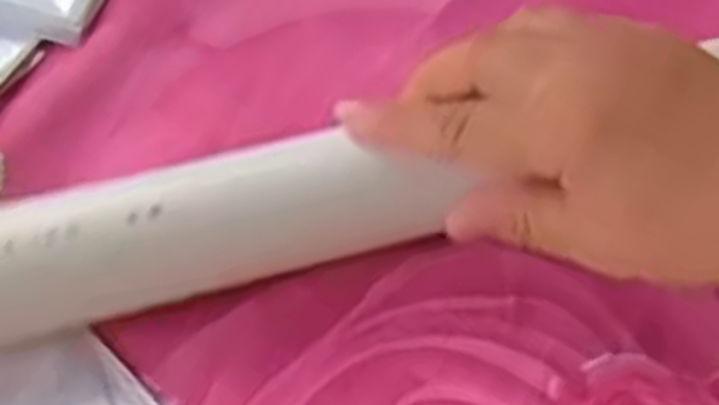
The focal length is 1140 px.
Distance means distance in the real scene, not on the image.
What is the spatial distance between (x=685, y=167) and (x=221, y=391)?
5.92 inches

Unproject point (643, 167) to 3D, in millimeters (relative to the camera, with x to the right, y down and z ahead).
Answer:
(79, -10, 314)

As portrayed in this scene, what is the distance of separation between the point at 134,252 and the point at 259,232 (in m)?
0.036

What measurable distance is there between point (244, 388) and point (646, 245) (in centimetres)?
12.6

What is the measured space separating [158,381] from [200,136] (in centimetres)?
9.1

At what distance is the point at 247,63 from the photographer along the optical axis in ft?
1.352

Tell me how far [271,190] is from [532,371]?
96 mm

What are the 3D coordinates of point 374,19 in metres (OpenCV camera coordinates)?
(0.006, -0.068, 0.427)

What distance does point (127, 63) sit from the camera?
41.8 centimetres

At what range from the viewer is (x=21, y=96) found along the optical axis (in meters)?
0.411

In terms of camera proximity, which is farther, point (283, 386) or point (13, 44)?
point (13, 44)

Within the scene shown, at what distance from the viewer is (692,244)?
1.034 ft

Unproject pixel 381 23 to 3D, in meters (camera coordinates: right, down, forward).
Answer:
(0.008, -0.067, 0.427)

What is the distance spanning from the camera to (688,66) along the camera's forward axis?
1.039 feet

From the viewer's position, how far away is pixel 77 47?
0.422m

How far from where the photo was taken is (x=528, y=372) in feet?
1.131

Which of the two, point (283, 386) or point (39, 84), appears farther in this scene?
point (39, 84)

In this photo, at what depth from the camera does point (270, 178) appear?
1.134ft

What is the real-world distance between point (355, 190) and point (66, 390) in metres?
0.104

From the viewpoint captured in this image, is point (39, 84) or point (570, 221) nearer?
point (570, 221)

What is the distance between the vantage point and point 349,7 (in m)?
0.430
